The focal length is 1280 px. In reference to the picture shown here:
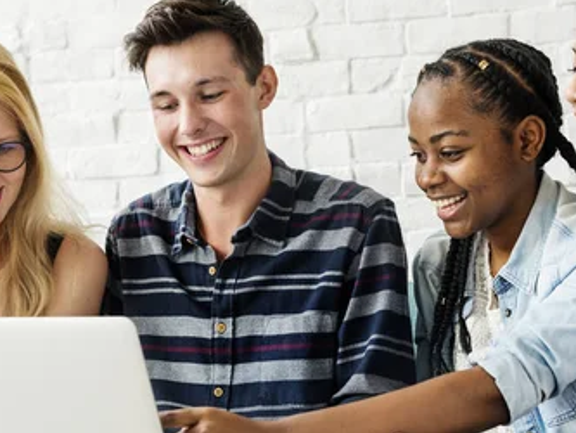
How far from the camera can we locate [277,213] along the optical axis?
6.58 feet

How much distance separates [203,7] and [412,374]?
26.3 inches

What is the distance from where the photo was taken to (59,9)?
10.3 ft

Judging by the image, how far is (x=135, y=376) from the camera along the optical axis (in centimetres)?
147

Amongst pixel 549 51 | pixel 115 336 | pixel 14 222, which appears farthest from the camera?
pixel 549 51

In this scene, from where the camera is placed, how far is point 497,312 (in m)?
1.93

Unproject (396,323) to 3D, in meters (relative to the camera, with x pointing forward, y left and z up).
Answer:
(1.90, -0.16, -0.16)

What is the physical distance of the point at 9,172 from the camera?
7.14 ft

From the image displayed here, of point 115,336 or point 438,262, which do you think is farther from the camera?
point 438,262

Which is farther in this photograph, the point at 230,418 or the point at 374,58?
the point at 374,58

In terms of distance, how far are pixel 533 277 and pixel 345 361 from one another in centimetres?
31

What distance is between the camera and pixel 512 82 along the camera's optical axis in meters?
1.95

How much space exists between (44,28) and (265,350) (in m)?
1.48

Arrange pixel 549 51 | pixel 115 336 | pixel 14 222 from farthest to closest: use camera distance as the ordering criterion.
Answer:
pixel 549 51, pixel 14 222, pixel 115 336

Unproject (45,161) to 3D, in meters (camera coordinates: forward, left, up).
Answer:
(2.23, 0.42, 0.09)

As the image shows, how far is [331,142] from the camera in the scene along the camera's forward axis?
288 centimetres

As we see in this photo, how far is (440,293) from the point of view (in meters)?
2.00

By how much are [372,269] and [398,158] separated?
0.94m

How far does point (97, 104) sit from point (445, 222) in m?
1.36

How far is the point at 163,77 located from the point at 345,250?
0.40 m

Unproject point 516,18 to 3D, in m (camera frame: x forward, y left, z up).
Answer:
(2.75, -0.50, 0.43)

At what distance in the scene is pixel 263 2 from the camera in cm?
296

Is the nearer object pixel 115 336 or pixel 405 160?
pixel 115 336
